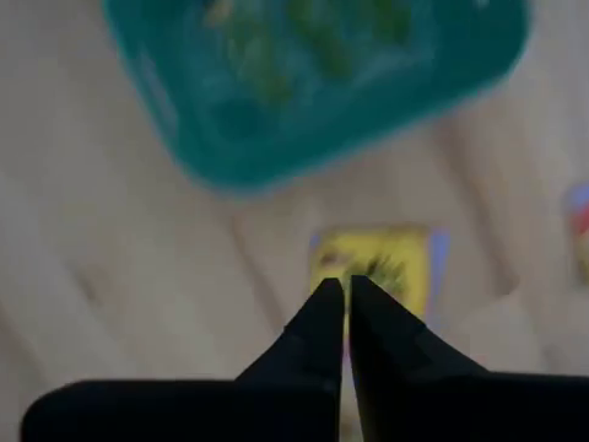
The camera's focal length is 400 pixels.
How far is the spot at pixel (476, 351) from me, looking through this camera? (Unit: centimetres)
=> 25.8 centimeters
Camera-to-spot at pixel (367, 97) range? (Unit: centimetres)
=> 21.0 centimeters
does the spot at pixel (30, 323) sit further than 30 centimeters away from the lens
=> no
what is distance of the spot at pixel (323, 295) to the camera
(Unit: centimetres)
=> 9.0 centimeters
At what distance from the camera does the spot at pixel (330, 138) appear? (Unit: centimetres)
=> 18.6 centimeters
